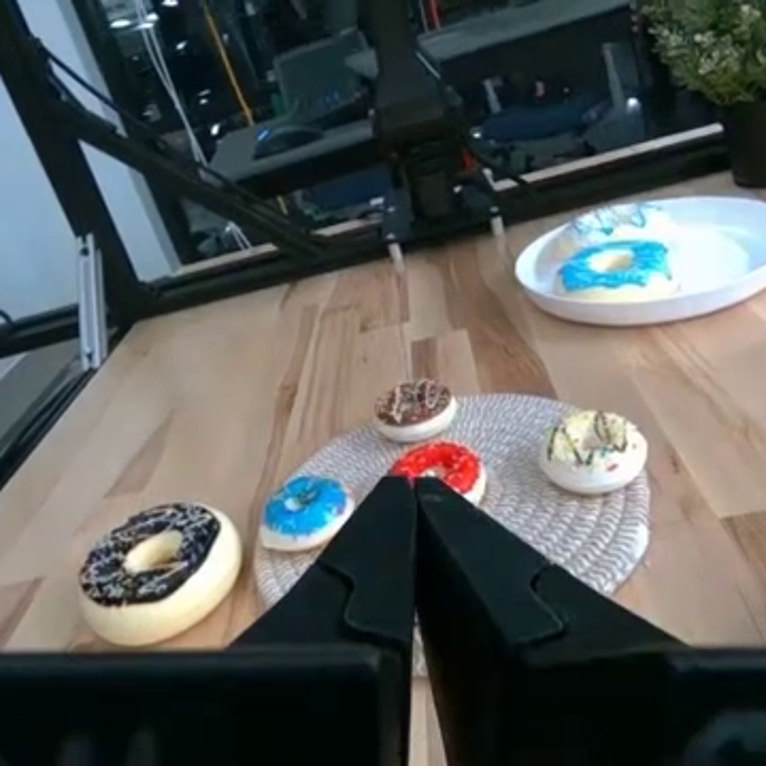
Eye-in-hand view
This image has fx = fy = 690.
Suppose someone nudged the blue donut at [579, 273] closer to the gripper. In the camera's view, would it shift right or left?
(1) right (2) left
2
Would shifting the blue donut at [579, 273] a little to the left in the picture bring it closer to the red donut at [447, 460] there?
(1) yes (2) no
1
